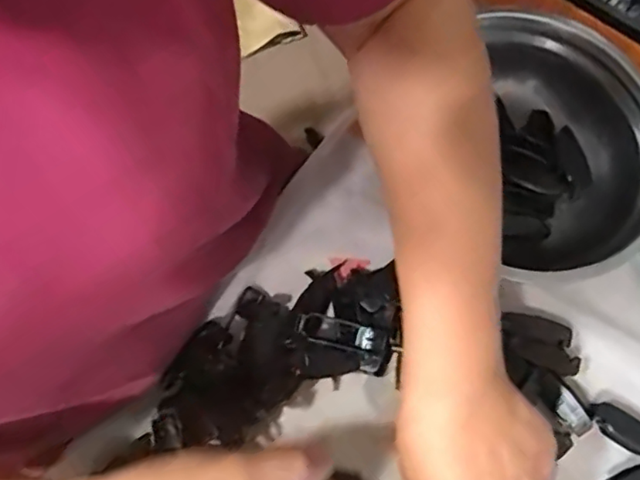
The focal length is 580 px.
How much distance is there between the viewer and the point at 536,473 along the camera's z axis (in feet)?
0.882

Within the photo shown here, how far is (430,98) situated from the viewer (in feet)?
0.908

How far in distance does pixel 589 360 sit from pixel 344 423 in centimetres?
17.5

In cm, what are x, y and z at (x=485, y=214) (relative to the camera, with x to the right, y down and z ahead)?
(8.3, -1.3, 28.4)

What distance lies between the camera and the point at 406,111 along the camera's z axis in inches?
11.09

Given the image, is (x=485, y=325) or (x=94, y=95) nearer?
(x=94, y=95)

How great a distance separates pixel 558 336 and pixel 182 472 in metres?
0.253

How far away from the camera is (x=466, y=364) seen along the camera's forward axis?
27.7cm

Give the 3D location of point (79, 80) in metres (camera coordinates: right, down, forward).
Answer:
(-0.074, -0.049, 0.190)

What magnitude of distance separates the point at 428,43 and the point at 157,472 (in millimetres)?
229

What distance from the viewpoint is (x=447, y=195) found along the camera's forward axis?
28.0 cm

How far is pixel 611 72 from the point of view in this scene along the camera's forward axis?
15.86 inches

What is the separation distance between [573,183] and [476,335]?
0.644 ft

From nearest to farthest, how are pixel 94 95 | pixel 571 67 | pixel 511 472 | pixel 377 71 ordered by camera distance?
pixel 94 95, pixel 511 472, pixel 377 71, pixel 571 67

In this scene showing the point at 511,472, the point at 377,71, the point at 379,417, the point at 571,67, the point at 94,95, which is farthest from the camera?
the point at 571,67

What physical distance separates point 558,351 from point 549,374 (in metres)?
0.017

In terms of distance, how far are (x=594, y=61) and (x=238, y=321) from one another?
31.4 centimetres

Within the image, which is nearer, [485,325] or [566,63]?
[485,325]

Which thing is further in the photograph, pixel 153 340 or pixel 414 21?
pixel 153 340

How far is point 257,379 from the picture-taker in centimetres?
36.1

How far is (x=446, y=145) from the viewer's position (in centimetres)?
27.9

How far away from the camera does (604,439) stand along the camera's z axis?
362mm

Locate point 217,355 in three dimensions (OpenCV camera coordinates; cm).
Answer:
(-6.2, 7.2, 36.3)
